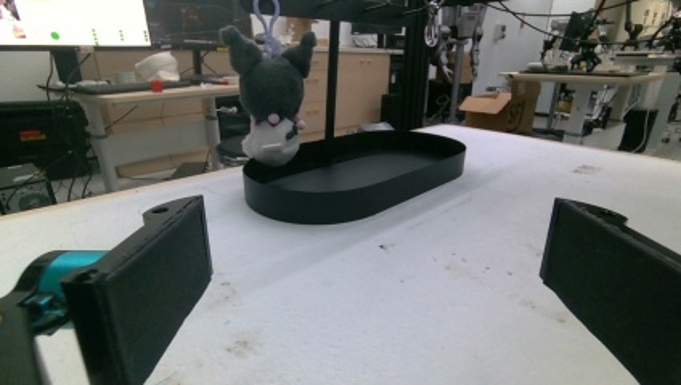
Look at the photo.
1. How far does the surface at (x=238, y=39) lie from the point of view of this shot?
31.8 centimeters
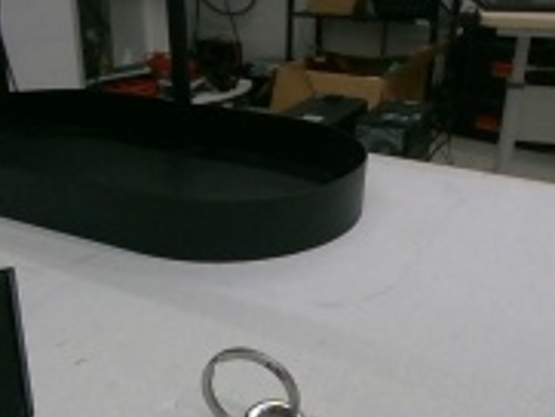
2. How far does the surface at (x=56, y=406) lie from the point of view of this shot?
20.3 centimeters
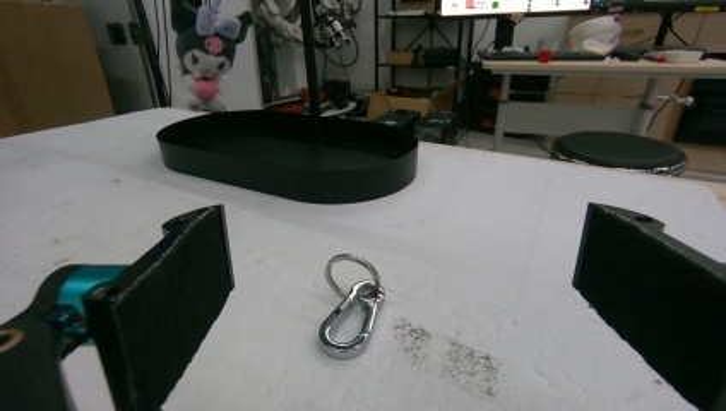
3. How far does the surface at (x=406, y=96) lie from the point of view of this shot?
275.1 centimeters
